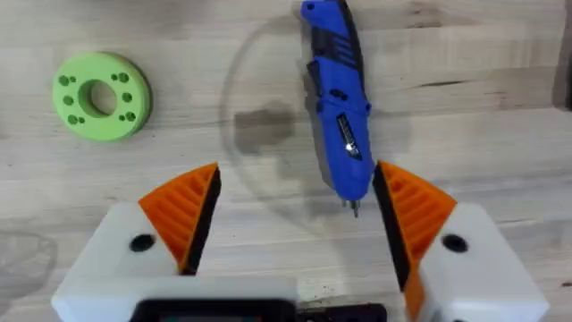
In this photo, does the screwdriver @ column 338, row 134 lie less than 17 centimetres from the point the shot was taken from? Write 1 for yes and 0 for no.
0
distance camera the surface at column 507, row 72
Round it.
Approximately 36 centimetres
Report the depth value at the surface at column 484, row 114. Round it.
Approximately 37 centimetres
